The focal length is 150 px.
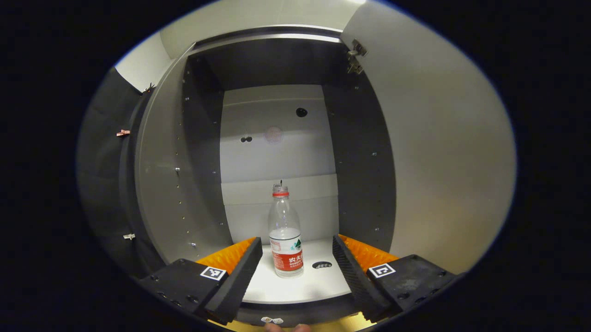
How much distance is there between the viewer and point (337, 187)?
44.2 centimetres

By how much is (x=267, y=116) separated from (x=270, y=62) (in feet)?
0.661

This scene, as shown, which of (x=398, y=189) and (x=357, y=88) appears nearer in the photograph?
(x=398, y=189)

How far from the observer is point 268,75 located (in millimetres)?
376

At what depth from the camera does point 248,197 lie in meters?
0.413

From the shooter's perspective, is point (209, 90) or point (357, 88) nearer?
point (357, 88)

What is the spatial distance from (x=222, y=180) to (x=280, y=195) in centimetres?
24.7

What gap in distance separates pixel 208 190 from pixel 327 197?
1.115 ft

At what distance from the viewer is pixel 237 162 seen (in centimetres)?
42.1

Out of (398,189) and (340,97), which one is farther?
(340,97)

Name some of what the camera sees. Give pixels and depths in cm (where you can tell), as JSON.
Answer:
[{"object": "cabinet door", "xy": [439, 152]}, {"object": "open grey cabinet", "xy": [184, 152], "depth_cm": 23.1}, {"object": "white shelf", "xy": [300, 286]}, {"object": "clear bottle", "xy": [286, 240]}]

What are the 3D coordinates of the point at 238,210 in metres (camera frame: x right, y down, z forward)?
(-0.168, 0.148, 0.407)

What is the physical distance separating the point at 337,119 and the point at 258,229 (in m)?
0.440

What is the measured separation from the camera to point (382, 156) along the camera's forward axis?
0.210m

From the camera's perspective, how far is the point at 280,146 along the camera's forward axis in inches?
17.32

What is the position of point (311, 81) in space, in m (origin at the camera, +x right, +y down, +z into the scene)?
(0.062, -0.352, 0.445)

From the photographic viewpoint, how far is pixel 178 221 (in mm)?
178

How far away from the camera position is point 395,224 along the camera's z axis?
169 millimetres
